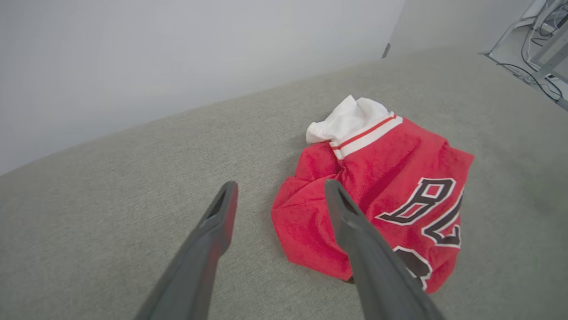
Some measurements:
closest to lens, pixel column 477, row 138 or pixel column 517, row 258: Pixel column 517, row 258
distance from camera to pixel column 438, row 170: 21.7 centimetres
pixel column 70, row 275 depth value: 21.0 centimetres
